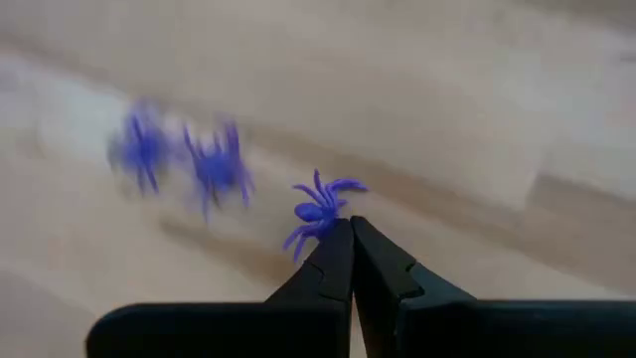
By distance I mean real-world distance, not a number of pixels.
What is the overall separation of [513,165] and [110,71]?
0.443 feet

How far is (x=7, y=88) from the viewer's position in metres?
0.12

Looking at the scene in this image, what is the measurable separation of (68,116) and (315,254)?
0.349 feet

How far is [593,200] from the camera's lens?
92 millimetres

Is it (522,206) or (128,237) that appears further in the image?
(128,237)

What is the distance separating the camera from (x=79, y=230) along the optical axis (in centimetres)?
12.0

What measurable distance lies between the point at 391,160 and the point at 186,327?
77mm

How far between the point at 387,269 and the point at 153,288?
92 millimetres

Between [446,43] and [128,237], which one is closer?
[446,43]

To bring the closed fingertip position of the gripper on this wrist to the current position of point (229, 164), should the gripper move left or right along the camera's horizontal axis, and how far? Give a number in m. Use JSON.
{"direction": "left", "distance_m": 0.042}

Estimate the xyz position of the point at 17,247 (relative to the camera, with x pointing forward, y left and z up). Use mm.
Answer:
(125, 120, -27)

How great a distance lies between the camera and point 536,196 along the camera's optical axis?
94mm

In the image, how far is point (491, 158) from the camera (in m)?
0.10

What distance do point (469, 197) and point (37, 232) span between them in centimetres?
15.7

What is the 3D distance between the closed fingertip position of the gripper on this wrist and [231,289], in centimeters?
4.8

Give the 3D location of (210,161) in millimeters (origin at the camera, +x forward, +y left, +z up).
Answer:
(108, 38, 6)

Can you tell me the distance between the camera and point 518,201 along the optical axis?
0.311 ft

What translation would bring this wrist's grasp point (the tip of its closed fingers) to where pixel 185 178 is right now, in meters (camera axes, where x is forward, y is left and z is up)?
(0.001, 0.058, 0.019)

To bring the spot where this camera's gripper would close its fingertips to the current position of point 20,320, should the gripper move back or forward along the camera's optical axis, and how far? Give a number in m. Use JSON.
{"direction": "forward", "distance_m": 0.019}

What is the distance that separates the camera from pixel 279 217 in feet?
0.35

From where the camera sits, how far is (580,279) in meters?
0.09

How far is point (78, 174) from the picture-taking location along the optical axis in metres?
0.12

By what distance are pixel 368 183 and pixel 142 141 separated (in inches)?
3.12

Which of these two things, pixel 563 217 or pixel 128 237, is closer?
pixel 563 217

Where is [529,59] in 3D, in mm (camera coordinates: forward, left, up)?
(90, -58, 34)
